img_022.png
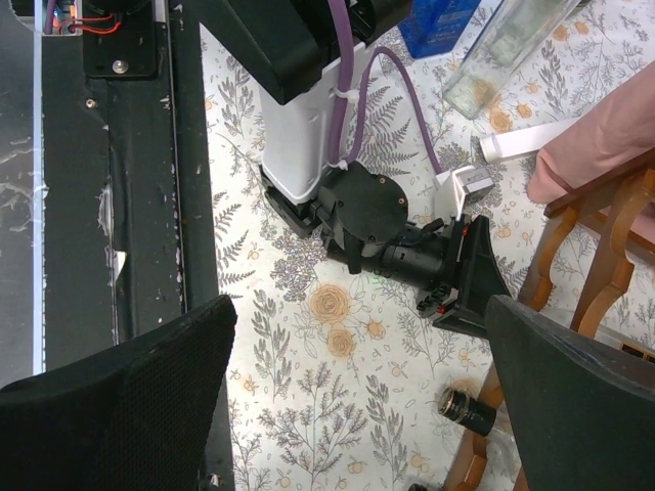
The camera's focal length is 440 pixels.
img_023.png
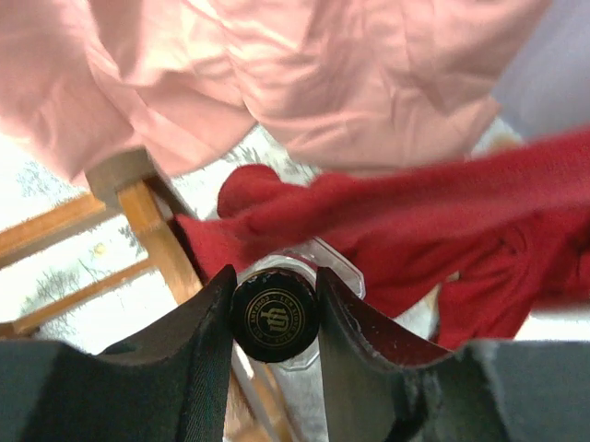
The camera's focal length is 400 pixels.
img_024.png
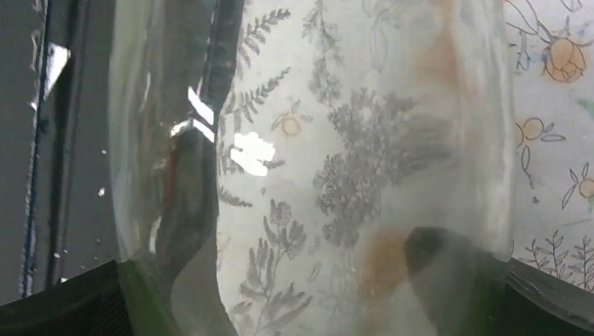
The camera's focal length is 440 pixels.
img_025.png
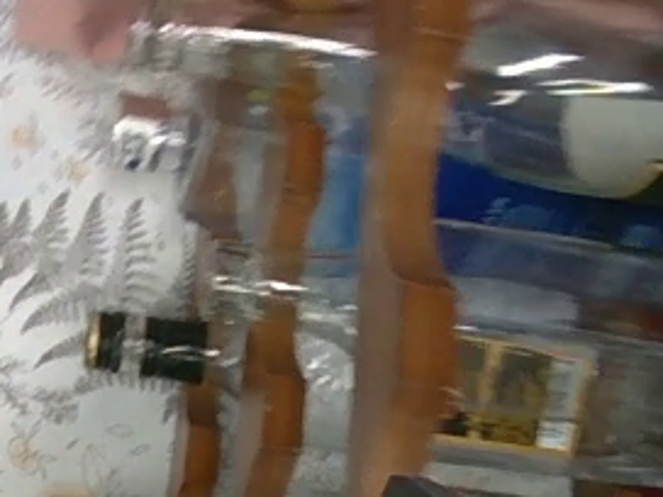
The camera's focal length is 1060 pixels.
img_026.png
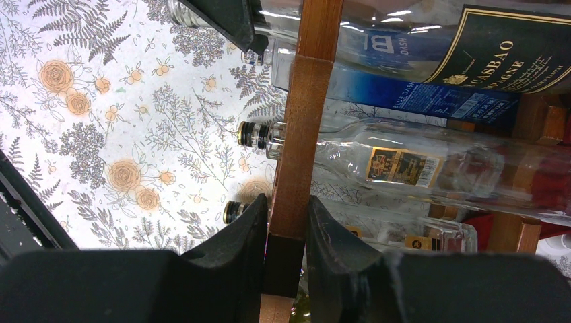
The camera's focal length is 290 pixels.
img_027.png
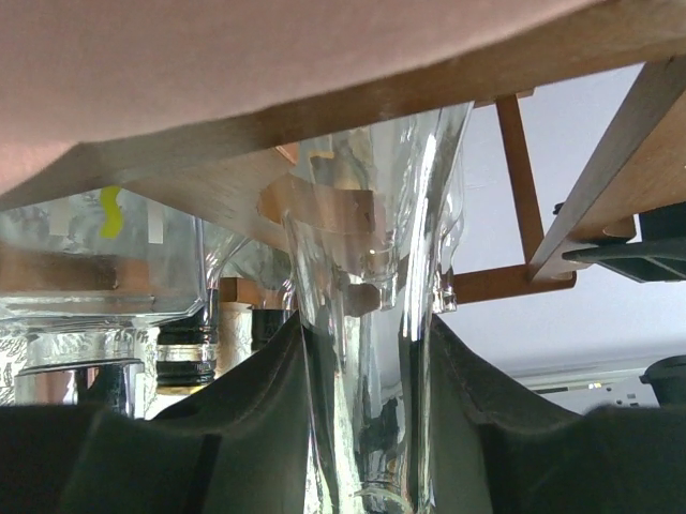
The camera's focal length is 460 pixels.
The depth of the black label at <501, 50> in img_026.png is 7.0 inches.
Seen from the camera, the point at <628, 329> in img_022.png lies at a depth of 19.3 inches.
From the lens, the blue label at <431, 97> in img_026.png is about 10.6 inches away.
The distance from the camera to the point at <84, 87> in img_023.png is 13.1 inches.
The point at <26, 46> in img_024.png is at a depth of 9.4 inches.
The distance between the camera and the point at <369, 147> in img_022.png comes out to 19.9 inches.
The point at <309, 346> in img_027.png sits 4.7 inches from the camera.
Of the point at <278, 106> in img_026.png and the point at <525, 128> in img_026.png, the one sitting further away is the point at <278, 106> in img_026.png.
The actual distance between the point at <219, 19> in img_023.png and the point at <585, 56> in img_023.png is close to 13.4 inches.
